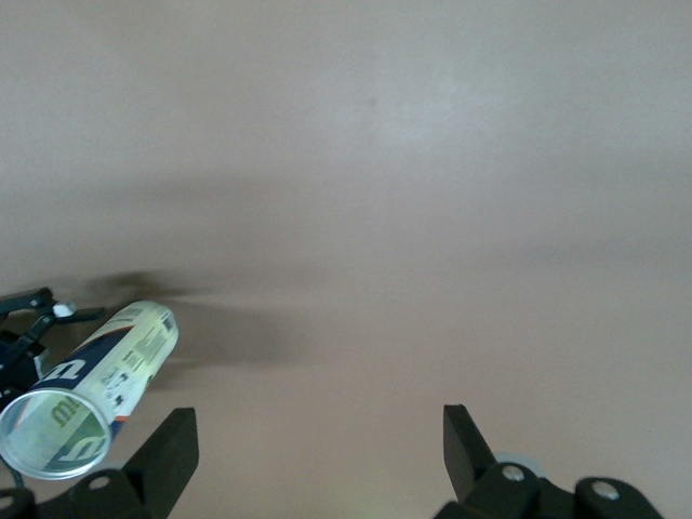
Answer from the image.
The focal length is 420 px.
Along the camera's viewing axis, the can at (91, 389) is 319 millimetres out.
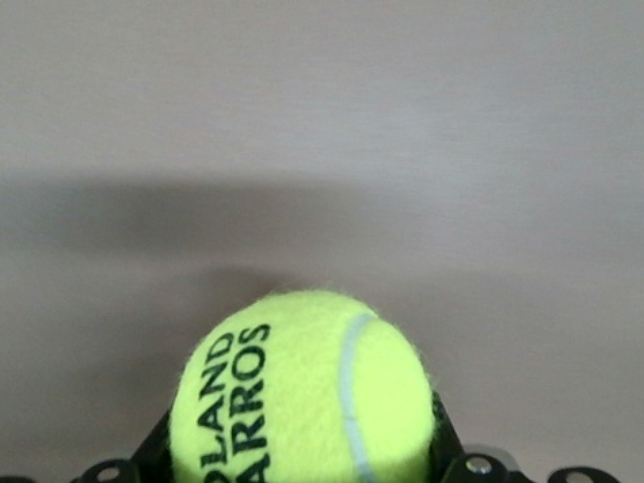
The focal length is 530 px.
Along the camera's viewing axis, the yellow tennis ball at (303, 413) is 111 millimetres out.
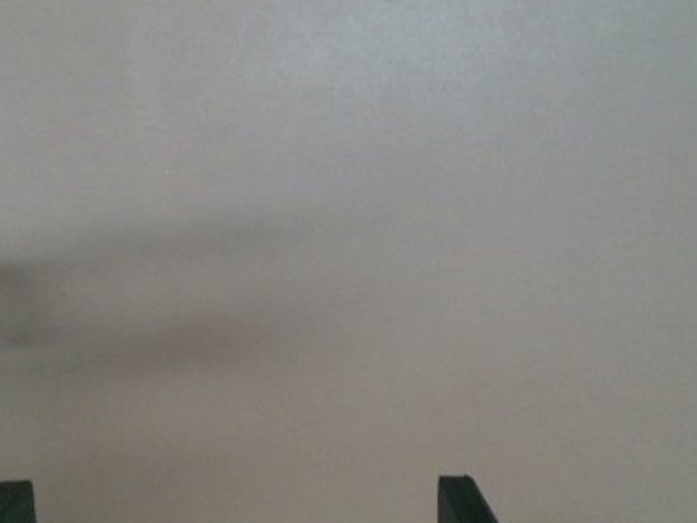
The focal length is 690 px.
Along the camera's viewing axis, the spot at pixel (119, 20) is 581 millimetres out.
